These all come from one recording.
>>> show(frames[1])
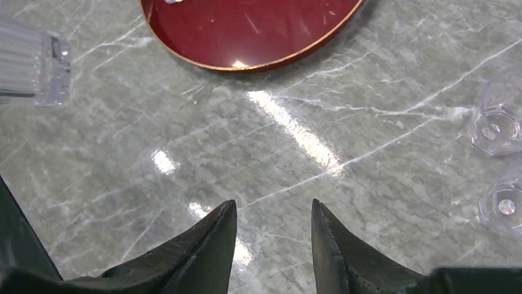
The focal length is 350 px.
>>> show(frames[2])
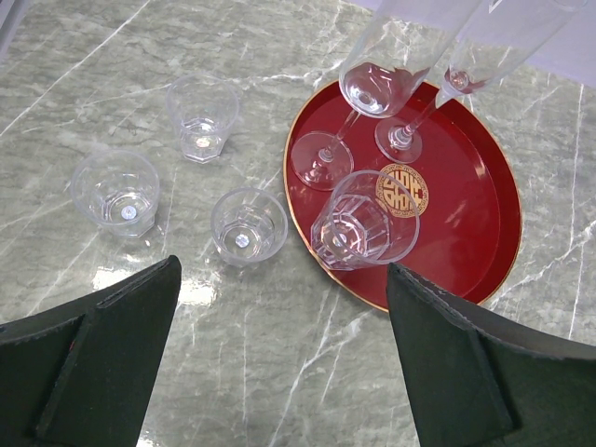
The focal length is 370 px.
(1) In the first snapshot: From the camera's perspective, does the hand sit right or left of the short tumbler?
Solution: left
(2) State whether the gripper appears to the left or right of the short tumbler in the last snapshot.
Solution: right
